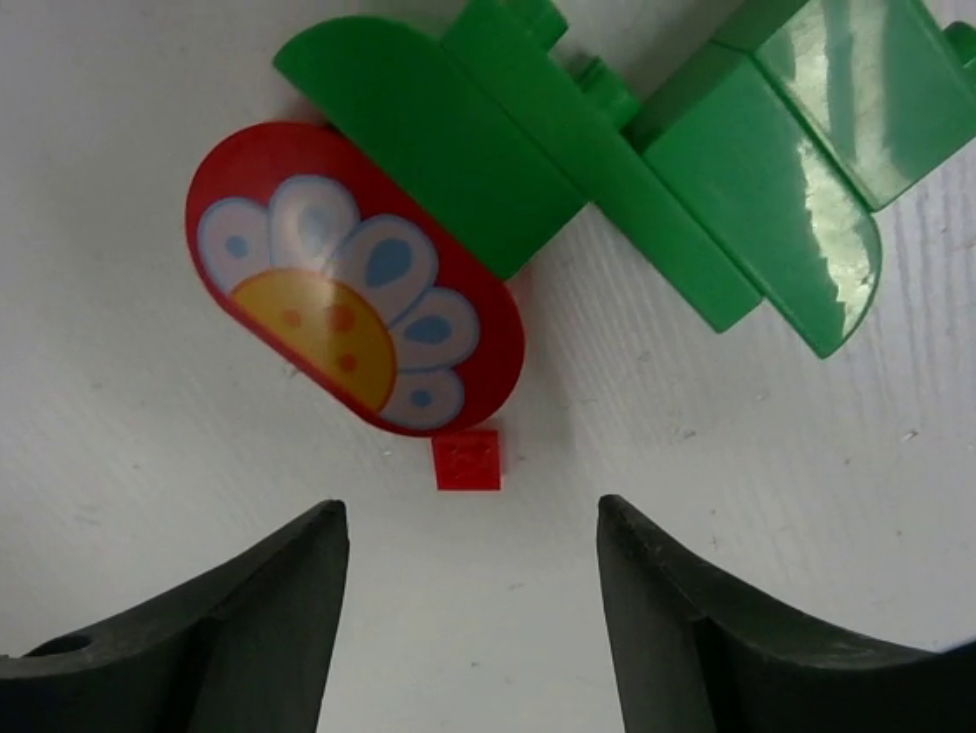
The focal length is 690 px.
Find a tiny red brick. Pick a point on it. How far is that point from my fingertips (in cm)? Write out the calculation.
Where the fingertips would meet: at (471, 511), depth ≈ 14.9 cm
Tiny red brick: at (467, 457), depth ≈ 16.8 cm
Ahead = object depth - fingertip depth = 16.8 - 14.9 = 1.9 cm
Right of the fingertips ≈ -0.2 cm
Down from the fingertips ≈ -1.1 cm
Total distance = sqrt(ahead^2 + right^2 + down^2) = sqrt(1.9^2 + (-0.2)^2 + (-1.1)^2) = 2.2 cm
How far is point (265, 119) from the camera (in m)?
0.133
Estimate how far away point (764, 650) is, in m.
0.065
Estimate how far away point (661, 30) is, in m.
0.119
